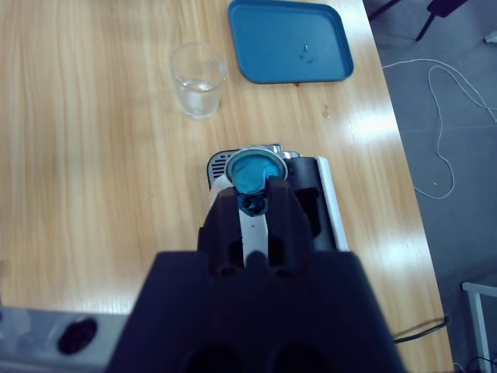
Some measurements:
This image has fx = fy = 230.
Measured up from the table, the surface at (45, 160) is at 0.0 centimetres.
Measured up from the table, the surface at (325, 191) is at 21.4 centimetres.
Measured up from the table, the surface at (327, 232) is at 21.5 centimetres.
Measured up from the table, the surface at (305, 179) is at 21.6 centimetres.
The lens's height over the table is 36.5 centimetres.
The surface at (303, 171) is 21.6 centimetres above the table.
